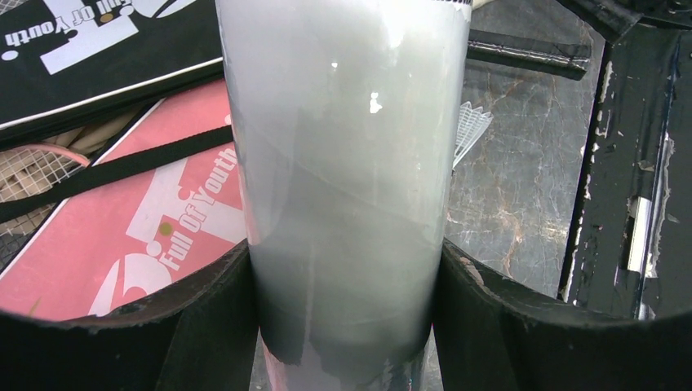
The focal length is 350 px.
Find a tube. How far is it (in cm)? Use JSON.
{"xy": [344, 67], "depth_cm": 6.9}
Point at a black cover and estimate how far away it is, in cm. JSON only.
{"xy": [169, 44], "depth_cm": 31.7}
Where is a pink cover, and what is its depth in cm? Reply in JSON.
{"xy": [140, 231], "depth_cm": 29.7}
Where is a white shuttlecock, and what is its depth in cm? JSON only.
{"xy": [474, 120], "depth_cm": 34.5}
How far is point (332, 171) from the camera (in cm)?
7.9
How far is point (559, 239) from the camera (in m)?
0.32
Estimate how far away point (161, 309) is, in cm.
7.3
